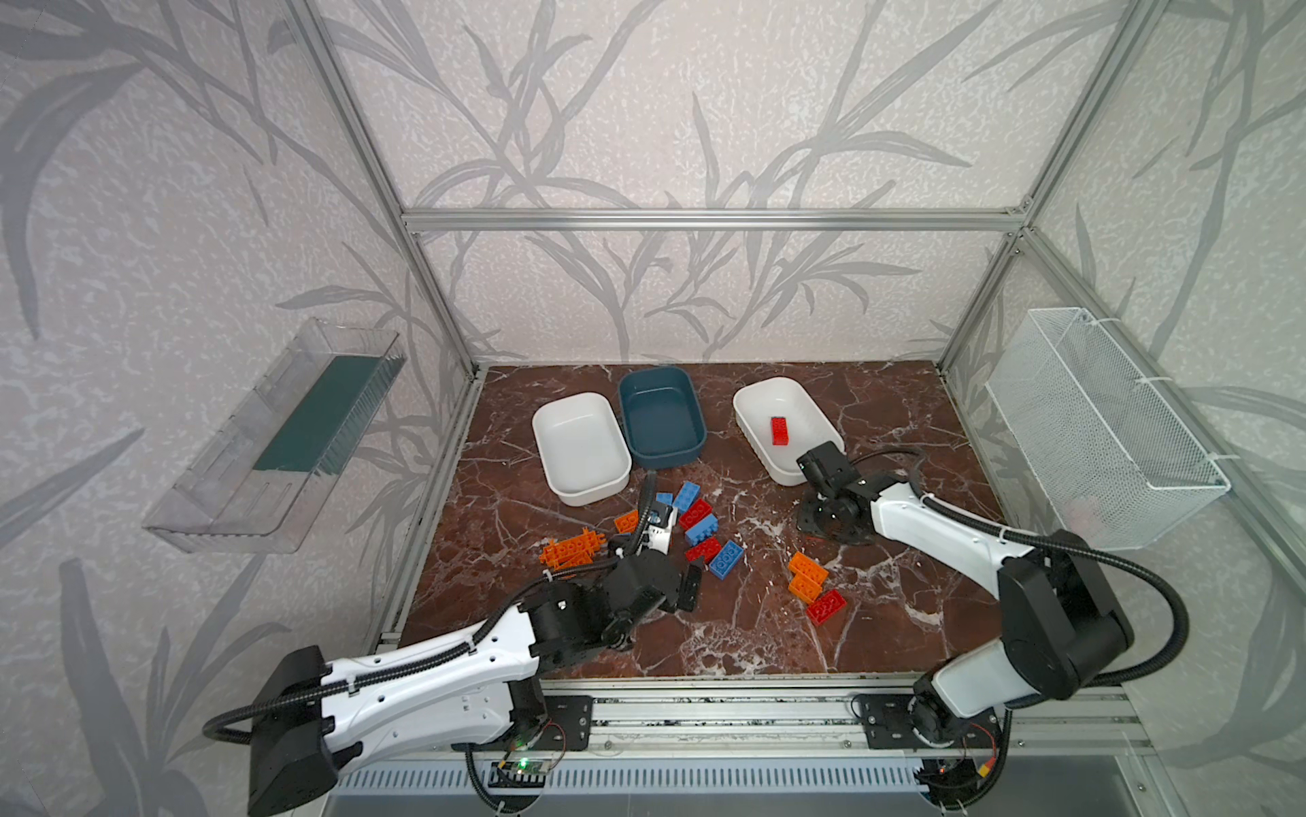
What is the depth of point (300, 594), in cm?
74.3
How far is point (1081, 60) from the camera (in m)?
0.779
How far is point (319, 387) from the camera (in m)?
0.746
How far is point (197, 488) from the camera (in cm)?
58.4
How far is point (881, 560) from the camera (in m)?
0.920
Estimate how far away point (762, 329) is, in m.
1.197
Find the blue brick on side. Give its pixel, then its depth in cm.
(699, 532), 92.5 cm
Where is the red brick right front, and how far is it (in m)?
(819, 610), 0.845 m
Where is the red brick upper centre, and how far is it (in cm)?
(700, 508), 96.4 cm
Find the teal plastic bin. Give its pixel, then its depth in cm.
(665, 417), 109.9 cm
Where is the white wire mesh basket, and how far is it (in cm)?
(1134, 483), 61.6 cm
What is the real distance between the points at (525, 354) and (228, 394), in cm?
66.0
